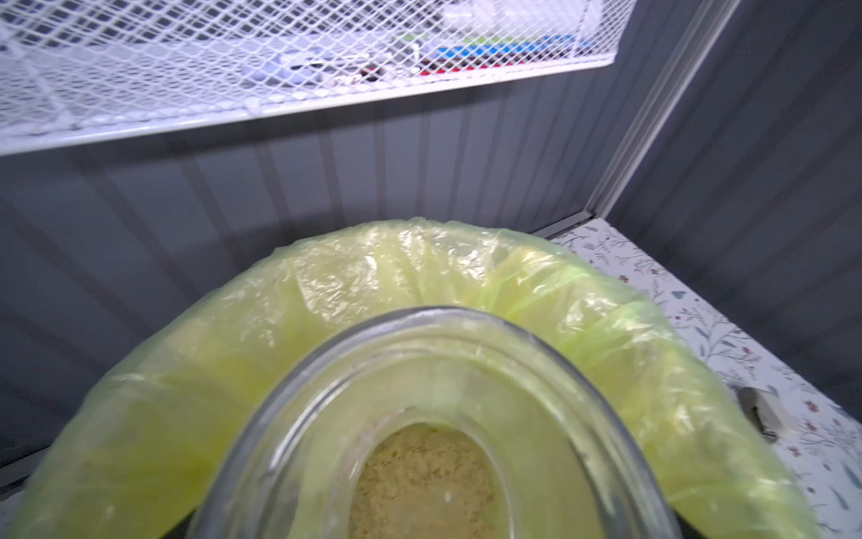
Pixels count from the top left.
* **the yellow-green bag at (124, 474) ahead of fingertips along the approach axis (centimetres):** 0.5
* **wrist frame vert delta from the tool axis to the yellow-green bag (centimetres):** down 2.6
